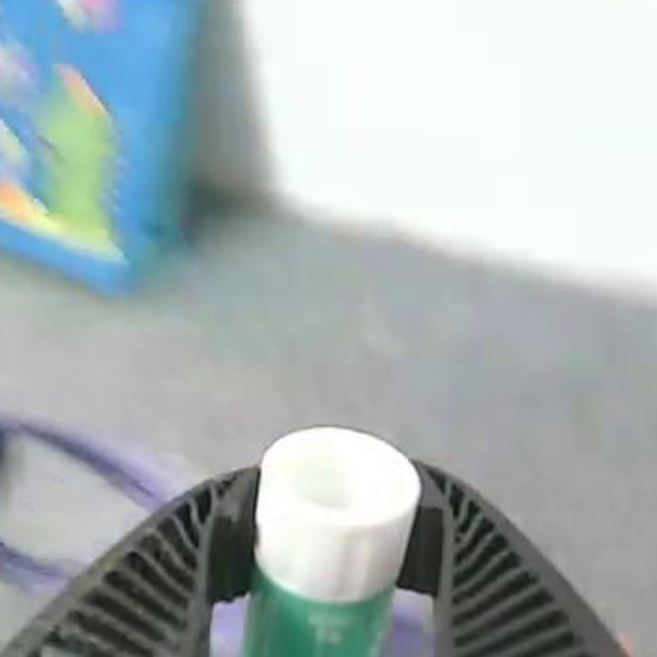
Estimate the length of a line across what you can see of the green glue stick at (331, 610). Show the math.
Actual span ≈ 2.0 cm
Edge pixels: (249, 600), (390, 618)
Span in the image = sqrt((390 - 249)^2 + (618 - 600)^2) = 142 px
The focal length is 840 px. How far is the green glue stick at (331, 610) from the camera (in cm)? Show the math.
Distance from the camera = focal length * actual span / span in the image = 840 * 2.0 / 142 = 11.8 cm
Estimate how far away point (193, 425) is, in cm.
49.2
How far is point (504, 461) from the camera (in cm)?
45.1
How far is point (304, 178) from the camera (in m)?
0.65
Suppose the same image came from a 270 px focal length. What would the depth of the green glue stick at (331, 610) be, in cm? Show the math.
Distance from the camera = focal length * actual span / span in the image = 270 * 2.0 / 142 = 3.8 cm
